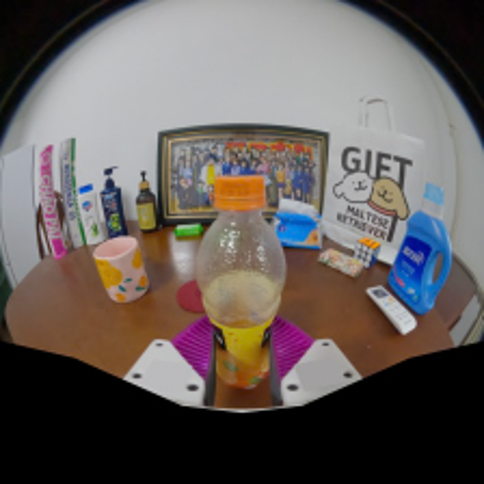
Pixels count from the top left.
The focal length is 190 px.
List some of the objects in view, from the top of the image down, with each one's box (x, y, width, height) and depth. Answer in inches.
1. white gift bag: [322, 97, 104, 167]; 15.2 in
2. framed group photo: [158, 125, 170, 100]; 24.1 in
3. dark blue pump bottle: [102, 166, 25, 72]; 19.1 in
4. dark brown pump bottle: [136, 171, 22, 62]; 21.7 in
5. blue tissue pack: [274, 212, 48, 36]; 19.7 in
6. green small box: [175, 225, 28, 13]; 22.4 in
7. pink floral cup: [93, 236, 56, 66]; 10.1 in
8. rubik's cube: [354, 238, 26, 30]; 15.4 in
9. red round coaster: [177, 281, 28, 32]; 12.7 in

